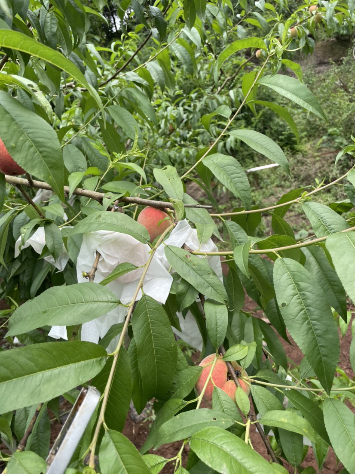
Q1. The green leaf located at 307,317 — how wide is it in reality in centimetres? Reply in plain English.
A1. For the green leaf located at 307,317, the width is 4.9cm.

Q2. Quick question, how long is the green leaf located at 307,317 in centimetres? Reply in plain English.
A2. Measured end to end, the green leaf located at 307,317 is approximately 14.6cm.

Q3. To pick up the brown woody branch located at 98,194, how wide is it across in centimetres? Reply in plain English.
A3. The width of the brown woody branch located at 98,194 is 1.1cm.

Q4. Work out how far the brown woody branch located at 98,194 is from the green leaf located at 307,317. (in centimetres) Reply in plain English.
A4. The 3D distance between the brown woody branch located at 98,194 and the green leaf located at 307,317 comes to 38.5cm.

